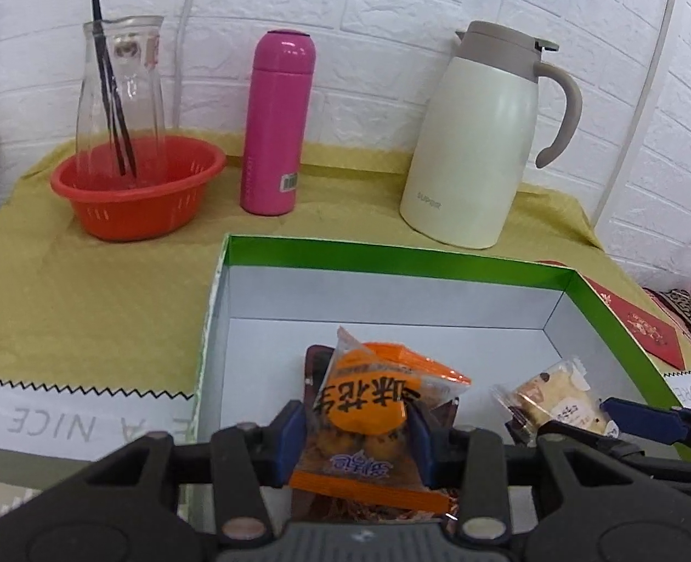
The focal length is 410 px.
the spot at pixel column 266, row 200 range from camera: 43.0 cm
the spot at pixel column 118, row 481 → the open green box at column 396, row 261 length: 23.2 cm
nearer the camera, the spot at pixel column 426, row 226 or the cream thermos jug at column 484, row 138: The cream thermos jug at column 484, row 138
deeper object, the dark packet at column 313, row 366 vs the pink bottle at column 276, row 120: The pink bottle
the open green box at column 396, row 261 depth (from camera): 28.1 cm
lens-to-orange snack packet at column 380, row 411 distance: 14.2 cm
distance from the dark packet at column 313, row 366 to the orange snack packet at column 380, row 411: 10.1 cm
